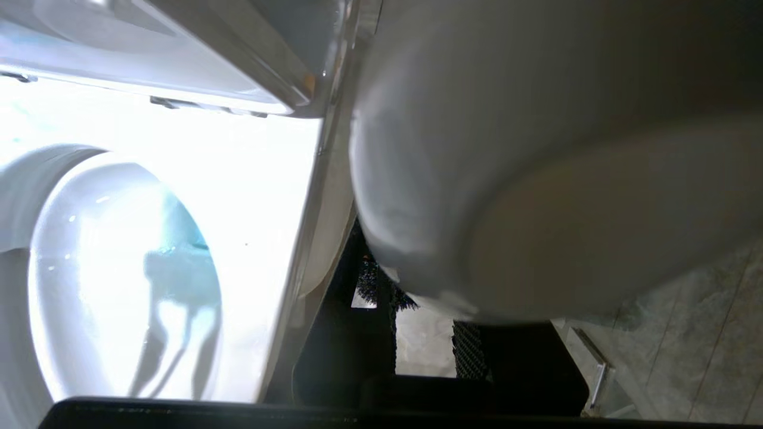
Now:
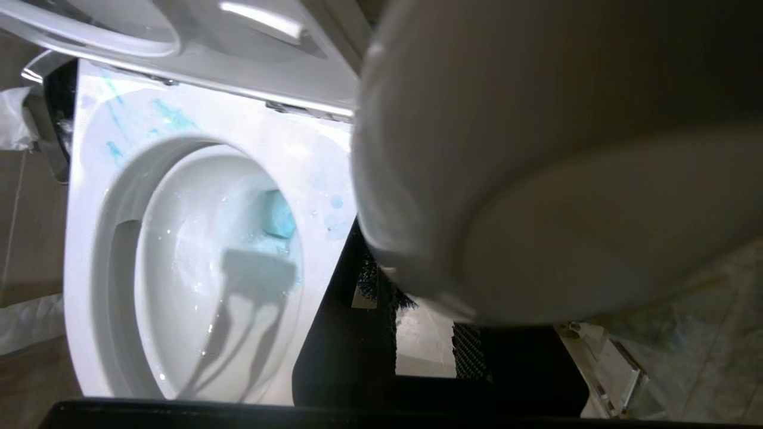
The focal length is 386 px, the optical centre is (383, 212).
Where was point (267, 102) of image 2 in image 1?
[151, 98]
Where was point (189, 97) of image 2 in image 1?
[54, 95]
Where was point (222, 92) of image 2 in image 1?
[97, 88]
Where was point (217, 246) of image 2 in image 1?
[134, 263]
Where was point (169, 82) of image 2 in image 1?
[24, 78]
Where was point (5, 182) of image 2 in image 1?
out of view
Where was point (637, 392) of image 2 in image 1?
[604, 387]
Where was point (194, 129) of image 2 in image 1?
[68, 135]
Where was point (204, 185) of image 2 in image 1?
[106, 198]
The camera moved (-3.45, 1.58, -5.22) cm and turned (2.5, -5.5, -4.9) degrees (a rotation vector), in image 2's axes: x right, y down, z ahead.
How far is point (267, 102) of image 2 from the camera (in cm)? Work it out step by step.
Same point in image 1: (151, 98)
Lens distortion: small
Corrected for the turn = (151, 98) rotated by (-2.5, 5.5, 4.9) degrees = (210, 105)
Parallax in x = 210 - 267 = -57 px
Pixels from centre = 210 - 383 = -173 px
Depth = (focal length * move right - pixels from centre * move ahead) / parallax = (386 * (-3.45) - (-173) * (-5.22)) / (-57) = (-1331.7 - 903.06) / (-57) = -2234.76 / (-57) = 39.2 cm
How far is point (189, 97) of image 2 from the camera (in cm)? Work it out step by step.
Same point in image 1: (54, 95)
Lens distortion: small
Corrected for the turn = (54, 95) rotated by (-2.5, 5.5, 4.9) degrees = (126, 97)
Parallax in x = 126 - 189 = -63 px
Pixels from centre = 126 - 383 = -257 px
Depth = (focal length * move right - pixels from centre * move ahead) / parallax = (386 * (-3.45) - (-257) * (-5.22)) / (-63) = (-1331.7 - 1341.54) / (-63) = -2673.24 / (-63) = 42.4 cm
